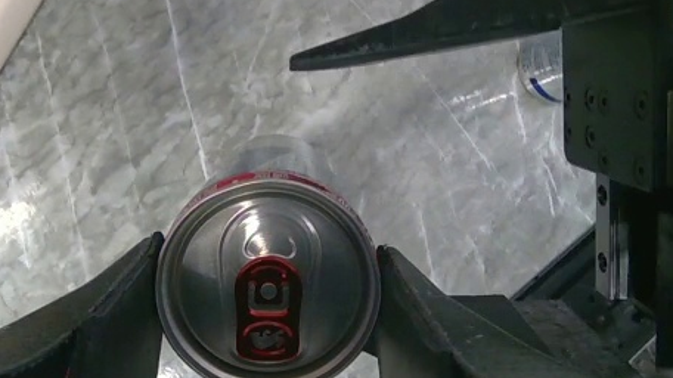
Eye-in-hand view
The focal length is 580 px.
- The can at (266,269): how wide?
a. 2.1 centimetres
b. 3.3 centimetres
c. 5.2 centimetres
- c.
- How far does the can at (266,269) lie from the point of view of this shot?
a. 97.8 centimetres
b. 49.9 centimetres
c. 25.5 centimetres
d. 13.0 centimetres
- d.
